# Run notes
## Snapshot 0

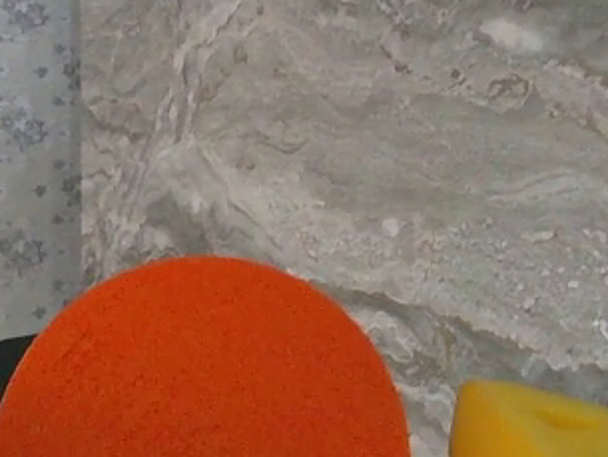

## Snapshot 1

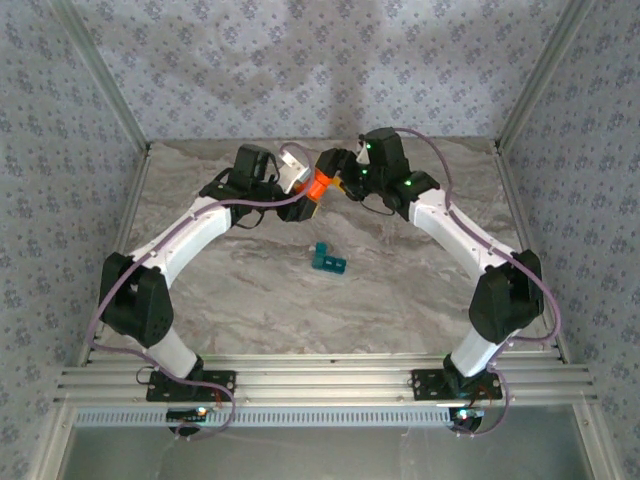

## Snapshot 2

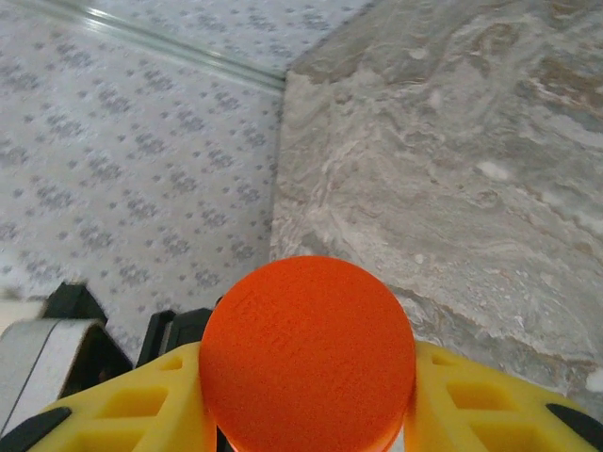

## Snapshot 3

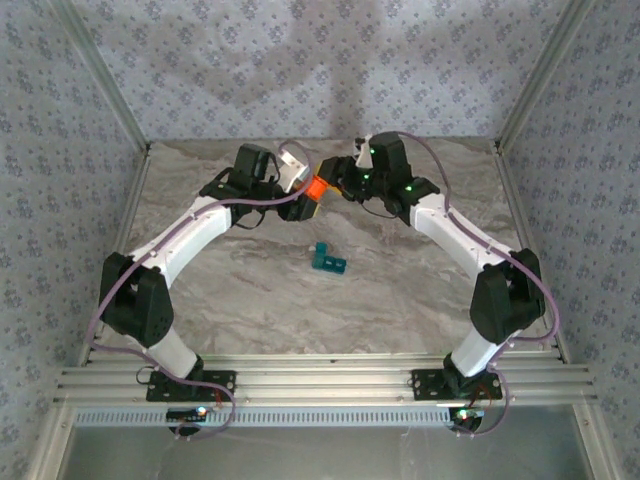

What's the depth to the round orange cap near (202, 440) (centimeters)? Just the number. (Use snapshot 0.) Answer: 9.4
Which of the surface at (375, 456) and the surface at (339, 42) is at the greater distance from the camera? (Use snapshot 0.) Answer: surface at (339, 42)
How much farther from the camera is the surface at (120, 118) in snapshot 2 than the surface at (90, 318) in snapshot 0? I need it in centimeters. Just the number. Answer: 52.5
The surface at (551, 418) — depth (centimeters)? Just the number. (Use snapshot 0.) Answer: 8.8
